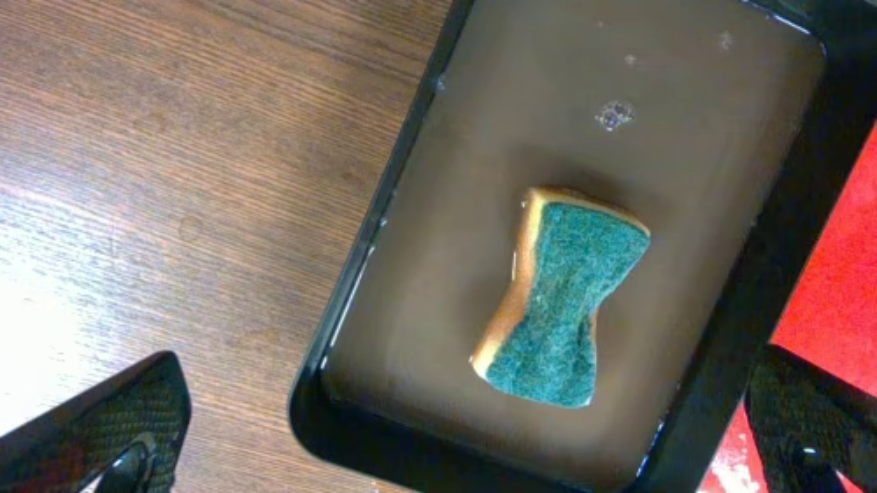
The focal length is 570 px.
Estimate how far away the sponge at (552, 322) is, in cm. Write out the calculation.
Actual size ~ 9.3 cm
Endpoints: (527, 398), (594, 200)
Size in pixels = sqrt((594 - 527)**2 + (398 - 200)**2) = 209 px
Distance = focal length * actual size / size in pixels = 570 * 9.3 / 209 = 25.4 cm
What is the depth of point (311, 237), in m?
0.269
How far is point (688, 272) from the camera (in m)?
0.284
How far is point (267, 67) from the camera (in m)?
0.260
